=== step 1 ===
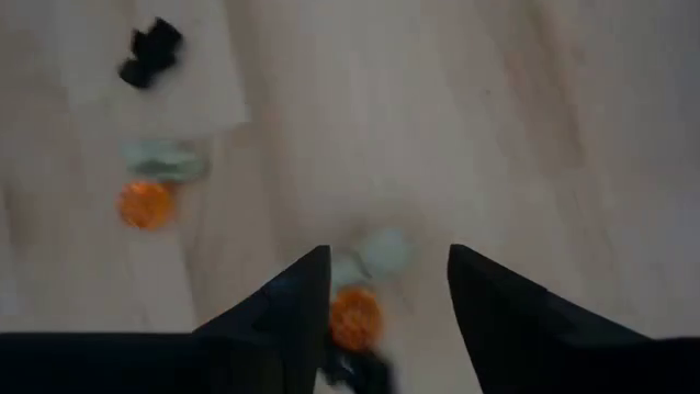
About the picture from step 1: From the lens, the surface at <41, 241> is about 182 mm away.
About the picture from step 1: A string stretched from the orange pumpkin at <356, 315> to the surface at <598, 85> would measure 140 mm.
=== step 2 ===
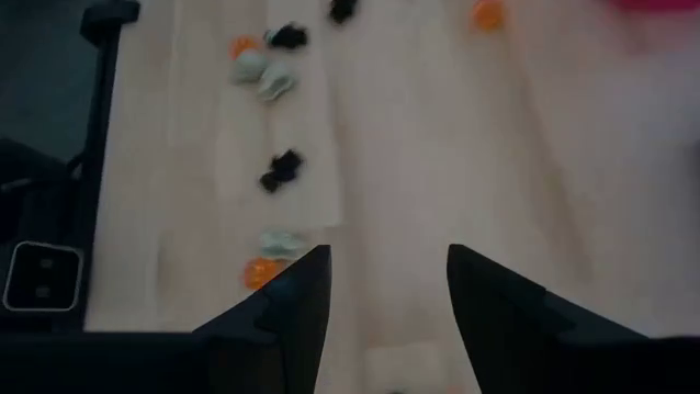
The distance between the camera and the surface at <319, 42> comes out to 295 mm.
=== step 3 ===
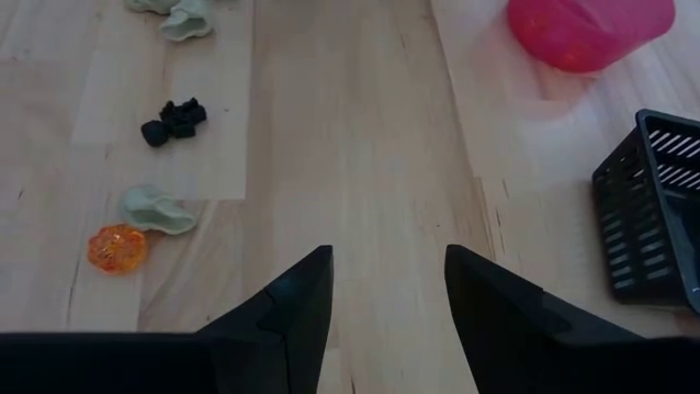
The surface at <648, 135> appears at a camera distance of 203 mm.
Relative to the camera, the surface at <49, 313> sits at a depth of 158 mm.
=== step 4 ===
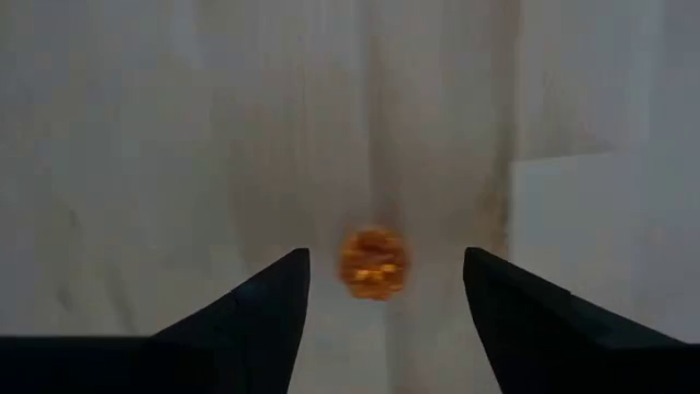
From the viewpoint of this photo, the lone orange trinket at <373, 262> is 114 mm away.
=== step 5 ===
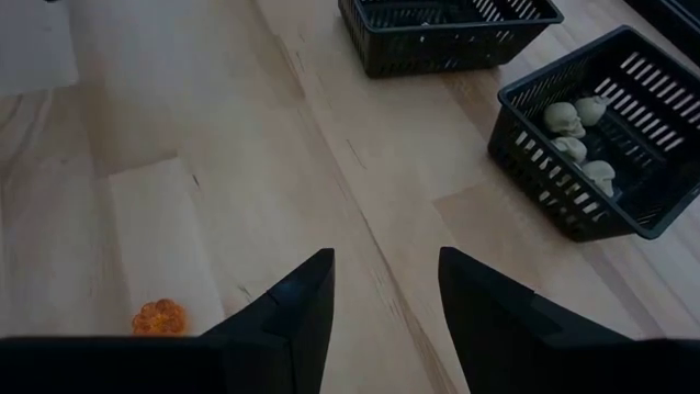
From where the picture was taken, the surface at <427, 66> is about 274 mm away.
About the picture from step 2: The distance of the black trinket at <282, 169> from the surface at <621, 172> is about 217 mm.
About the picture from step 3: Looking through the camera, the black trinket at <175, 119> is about 199 mm away.
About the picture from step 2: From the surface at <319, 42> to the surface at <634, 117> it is 232 mm.
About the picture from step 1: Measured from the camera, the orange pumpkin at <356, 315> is 149 mm away.
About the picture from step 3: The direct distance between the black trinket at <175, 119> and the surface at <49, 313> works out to 109 mm.
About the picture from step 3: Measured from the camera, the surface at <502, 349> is 72 mm away.
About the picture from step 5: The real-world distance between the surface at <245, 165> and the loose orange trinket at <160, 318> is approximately 98 mm.
